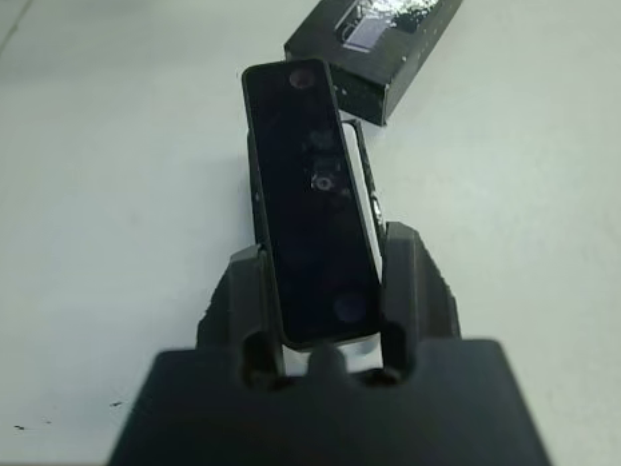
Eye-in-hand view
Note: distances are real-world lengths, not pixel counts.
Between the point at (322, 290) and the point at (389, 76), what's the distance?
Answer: 0.12 m.
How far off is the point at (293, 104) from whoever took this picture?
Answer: 0.13 m.
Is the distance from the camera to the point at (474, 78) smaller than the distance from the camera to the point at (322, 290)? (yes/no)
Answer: No.
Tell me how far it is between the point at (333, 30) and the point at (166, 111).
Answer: 0.09 m.
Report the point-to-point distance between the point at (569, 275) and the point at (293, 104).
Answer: 0.13 m.
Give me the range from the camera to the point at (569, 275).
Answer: 0.16 m.
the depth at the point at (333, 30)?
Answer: 0.19 m.
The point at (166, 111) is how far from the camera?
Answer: 0.21 m.
